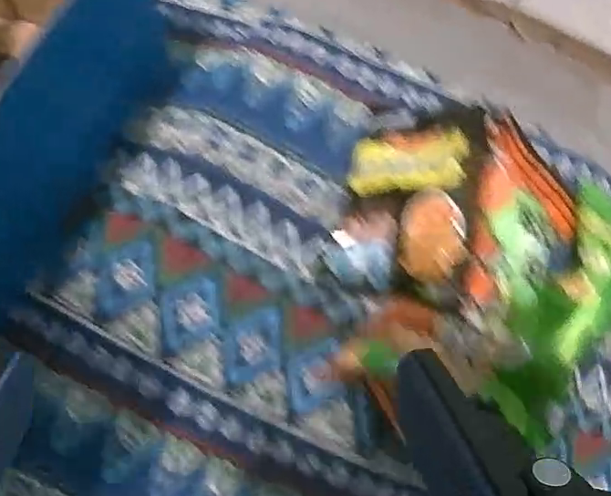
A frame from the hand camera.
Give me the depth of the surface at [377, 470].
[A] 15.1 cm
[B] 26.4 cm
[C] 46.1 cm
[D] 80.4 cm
[B] 26.4 cm
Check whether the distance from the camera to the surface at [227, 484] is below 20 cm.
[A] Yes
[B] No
[B] No
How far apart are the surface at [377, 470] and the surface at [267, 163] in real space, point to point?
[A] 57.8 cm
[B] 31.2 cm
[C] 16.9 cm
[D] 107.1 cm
[C] 16.9 cm
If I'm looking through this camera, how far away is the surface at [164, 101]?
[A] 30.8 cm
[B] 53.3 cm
[A] 30.8 cm
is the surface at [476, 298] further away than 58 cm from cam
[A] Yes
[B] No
[B] No
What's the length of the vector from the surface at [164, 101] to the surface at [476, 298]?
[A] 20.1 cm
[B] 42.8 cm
[A] 20.1 cm
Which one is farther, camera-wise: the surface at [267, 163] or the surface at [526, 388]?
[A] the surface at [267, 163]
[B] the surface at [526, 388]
[A] the surface at [267, 163]
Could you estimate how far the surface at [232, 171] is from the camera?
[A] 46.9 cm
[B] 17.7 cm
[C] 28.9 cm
[C] 28.9 cm
